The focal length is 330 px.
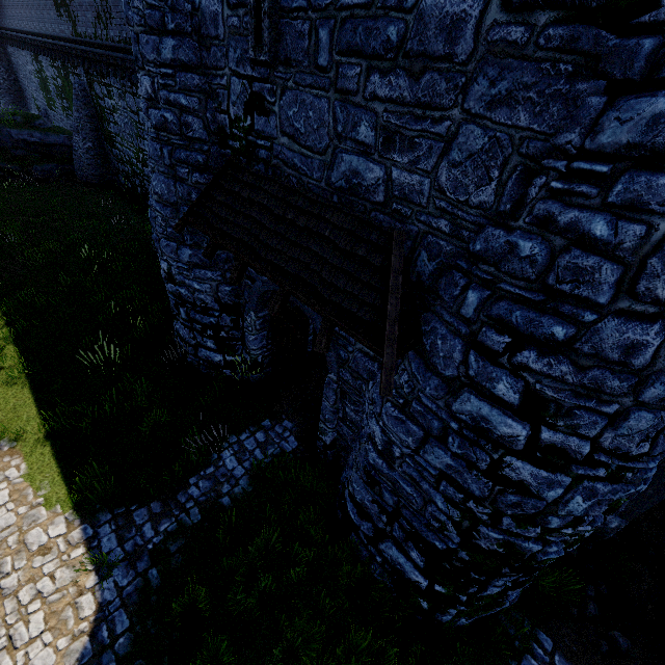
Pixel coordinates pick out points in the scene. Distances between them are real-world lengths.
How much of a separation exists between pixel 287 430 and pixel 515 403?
6.67 m

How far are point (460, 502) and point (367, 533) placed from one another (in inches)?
119

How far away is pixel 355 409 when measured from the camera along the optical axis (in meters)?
7.27

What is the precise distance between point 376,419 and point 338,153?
4.39 metres

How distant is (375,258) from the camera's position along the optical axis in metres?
4.69

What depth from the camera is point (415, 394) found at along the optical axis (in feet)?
16.2

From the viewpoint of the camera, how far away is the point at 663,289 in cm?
284

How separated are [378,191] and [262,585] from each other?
735 cm

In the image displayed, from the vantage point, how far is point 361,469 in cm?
676

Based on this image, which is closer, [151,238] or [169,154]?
[169,154]

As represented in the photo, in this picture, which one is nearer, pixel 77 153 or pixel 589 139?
pixel 589 139

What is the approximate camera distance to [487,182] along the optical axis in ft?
12.1

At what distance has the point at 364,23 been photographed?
3980 mm

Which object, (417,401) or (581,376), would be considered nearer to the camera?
(581,376)

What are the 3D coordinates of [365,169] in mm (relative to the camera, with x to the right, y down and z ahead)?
(468, -2325, 4754)

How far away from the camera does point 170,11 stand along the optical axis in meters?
6.17

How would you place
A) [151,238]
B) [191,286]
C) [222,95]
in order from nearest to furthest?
1. [222,95]
2. [191,286]
3. [151,238]

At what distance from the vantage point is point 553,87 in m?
3.00

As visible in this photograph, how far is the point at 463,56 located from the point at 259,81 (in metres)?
3.65

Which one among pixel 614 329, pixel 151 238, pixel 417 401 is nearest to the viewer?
pixel 614 329

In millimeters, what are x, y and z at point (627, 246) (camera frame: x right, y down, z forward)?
(2545, -741, 2873)

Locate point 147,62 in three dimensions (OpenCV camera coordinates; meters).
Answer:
(-3.81, -5.54, 6.83)

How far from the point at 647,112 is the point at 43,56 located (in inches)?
1478
